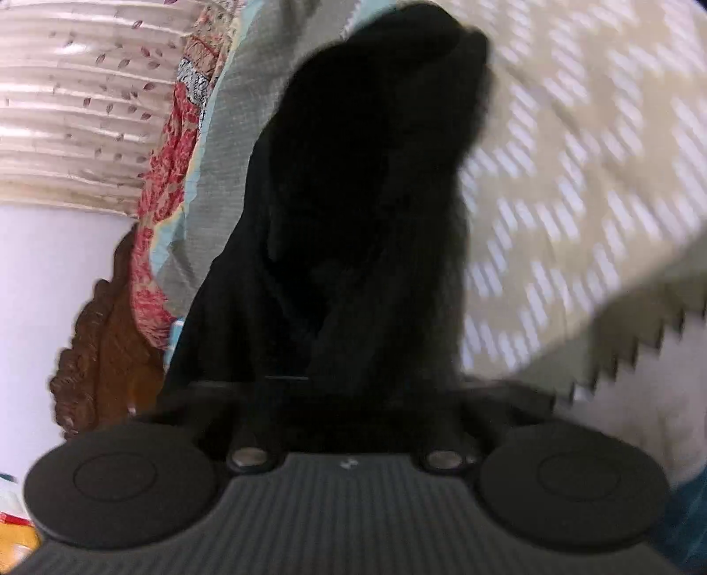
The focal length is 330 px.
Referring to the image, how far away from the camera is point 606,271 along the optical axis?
7.4 centimetres

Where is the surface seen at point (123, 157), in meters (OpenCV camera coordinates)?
(-1.024, -0.580, 1.178)

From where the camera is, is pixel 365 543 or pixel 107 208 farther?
pixel 107 208

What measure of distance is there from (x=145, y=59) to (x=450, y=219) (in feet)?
4.429

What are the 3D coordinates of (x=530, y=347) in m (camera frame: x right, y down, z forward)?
(0.061, 0.021, 0.096)

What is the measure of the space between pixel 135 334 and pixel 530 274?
4.196 feet

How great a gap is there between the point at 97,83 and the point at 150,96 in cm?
25.3

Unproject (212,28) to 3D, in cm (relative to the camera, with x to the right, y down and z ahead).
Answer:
(-36.8, -69.8, 64.5)

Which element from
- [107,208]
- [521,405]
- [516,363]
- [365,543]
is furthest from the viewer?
[107,208]

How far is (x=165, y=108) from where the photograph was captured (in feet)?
3.508

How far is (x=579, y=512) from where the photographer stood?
34mm

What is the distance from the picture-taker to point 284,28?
0.381 metres

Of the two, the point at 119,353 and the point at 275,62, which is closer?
the point at 275,62

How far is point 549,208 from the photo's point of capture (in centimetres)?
9.1

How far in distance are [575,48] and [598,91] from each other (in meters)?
0.022

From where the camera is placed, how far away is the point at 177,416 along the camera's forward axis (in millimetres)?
70

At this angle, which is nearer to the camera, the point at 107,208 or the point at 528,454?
the point at 528,454

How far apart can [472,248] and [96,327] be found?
1.324 m

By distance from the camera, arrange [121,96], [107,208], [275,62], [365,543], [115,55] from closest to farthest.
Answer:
[365,543]
[275,62]
[115,55]
[121,96]
[107,208]

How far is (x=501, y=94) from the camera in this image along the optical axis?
0.346 ft

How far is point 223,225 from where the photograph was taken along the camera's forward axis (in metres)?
0.642

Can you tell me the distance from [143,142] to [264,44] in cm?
110.9

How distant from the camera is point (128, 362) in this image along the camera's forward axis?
0.977 m
